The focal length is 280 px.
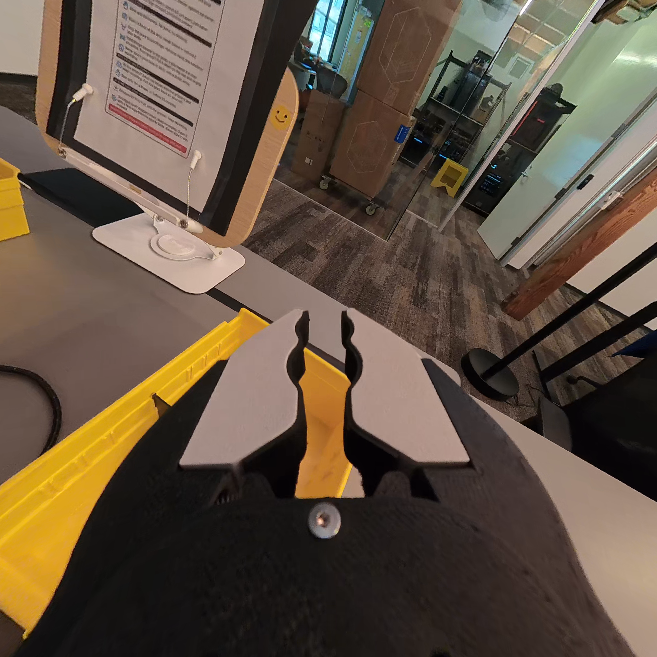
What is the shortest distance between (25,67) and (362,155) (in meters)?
2.809

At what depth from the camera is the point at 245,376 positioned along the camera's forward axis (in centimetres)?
8.9

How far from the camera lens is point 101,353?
0.360m

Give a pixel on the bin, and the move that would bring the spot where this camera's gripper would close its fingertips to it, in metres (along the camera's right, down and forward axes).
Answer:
(106, 458), offset (-0.208, 0.130, 0.115)

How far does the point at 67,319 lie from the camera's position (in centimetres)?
37.3

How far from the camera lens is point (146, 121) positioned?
0.357m

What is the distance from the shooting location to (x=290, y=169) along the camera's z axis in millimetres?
3164

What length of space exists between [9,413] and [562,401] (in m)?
2.699

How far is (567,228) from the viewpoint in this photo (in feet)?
11.360

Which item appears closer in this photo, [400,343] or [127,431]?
[400,343]

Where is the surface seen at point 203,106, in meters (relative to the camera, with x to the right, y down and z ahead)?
(-0.154, -0.272, 0.339)

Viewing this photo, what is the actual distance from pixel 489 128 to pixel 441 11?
12.372 ft

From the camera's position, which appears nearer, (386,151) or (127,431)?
(127,431)

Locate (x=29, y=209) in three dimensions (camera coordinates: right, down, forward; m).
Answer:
(-0.508, -0.202, 0.468)

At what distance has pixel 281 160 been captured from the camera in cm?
325.9

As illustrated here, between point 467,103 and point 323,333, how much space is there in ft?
21.244

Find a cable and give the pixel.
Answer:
(53,400)

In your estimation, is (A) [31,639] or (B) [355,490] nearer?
(A) [31,639]

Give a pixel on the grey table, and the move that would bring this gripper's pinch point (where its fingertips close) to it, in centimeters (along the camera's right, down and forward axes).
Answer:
[124,320], offset (-29.6, -0.5, 25.8)

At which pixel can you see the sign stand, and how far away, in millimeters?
(170,259), 509 millimeters

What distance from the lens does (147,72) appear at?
0.338 meters
